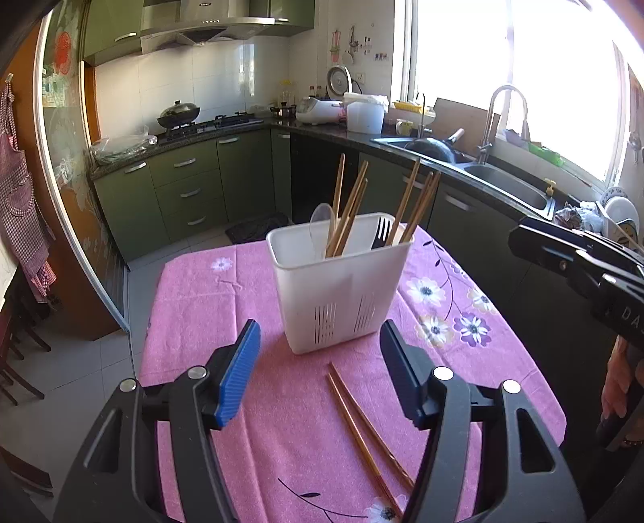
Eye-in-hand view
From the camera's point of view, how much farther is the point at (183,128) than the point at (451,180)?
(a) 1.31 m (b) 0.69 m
b
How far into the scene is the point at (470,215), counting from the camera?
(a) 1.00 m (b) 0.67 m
b
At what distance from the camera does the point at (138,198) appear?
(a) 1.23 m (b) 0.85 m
a
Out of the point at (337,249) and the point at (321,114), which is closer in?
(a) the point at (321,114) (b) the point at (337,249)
b
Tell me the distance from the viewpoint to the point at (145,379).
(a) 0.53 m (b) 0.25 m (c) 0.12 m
b
